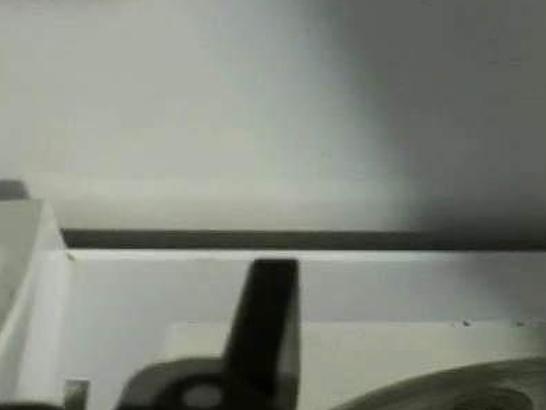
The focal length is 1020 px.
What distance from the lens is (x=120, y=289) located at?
0.43 meters

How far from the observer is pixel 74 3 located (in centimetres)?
36.0

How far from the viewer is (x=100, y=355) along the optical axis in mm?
411

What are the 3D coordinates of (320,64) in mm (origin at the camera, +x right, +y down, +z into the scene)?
(18, -53, 381)

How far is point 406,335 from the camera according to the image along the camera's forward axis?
435 millimetres

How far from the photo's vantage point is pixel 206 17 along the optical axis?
0.36 meters

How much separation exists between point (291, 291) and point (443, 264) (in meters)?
0.31

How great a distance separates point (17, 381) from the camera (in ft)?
1.21

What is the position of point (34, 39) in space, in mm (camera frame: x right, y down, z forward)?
(-84, -59, 373)

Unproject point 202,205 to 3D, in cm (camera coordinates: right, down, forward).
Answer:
(-3.0, 0.0, 44.5)

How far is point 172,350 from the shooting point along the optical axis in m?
0.42

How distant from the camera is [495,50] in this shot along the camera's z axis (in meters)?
0.37

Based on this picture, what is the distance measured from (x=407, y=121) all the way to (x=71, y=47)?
5.18 inches

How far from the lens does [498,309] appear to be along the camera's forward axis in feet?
1.42
